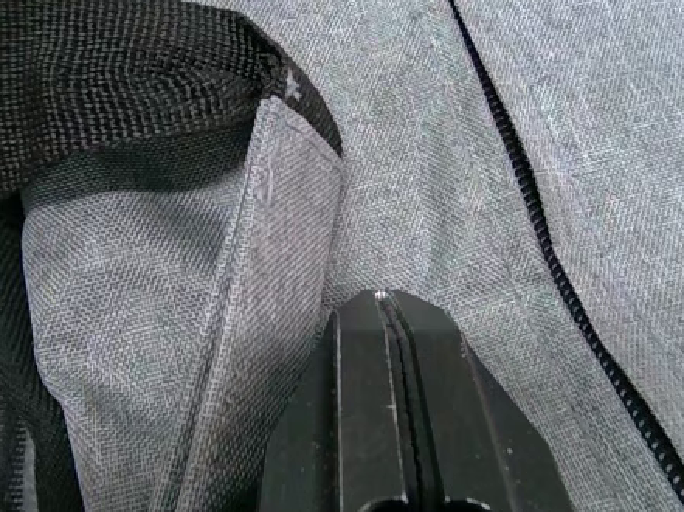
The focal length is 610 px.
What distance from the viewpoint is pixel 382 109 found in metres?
0.112

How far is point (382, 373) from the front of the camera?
69 millimetres

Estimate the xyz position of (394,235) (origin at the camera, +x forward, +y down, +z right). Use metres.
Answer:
(0.105, -0.004, 0.009)

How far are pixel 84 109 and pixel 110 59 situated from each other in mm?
13

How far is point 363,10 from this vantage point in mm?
117

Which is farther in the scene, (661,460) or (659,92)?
(659,92)

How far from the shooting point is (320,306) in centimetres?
10.1

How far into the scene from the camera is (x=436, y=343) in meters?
0.073

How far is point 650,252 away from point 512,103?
35mm

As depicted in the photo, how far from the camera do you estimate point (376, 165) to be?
0.109 m

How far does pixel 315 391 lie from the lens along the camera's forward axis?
0.227 ft

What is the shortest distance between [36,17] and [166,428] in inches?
2.92

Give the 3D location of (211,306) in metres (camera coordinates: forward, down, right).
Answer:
(0.084, 0.007, -0.018)

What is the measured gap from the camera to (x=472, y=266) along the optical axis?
0.331ft

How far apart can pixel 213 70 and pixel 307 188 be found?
2.7 centimetres

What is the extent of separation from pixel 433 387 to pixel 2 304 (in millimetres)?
68

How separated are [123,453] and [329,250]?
0.043m

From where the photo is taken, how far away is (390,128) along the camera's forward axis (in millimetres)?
111

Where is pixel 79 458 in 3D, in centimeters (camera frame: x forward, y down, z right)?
(8.2, 2.8, -3.6)
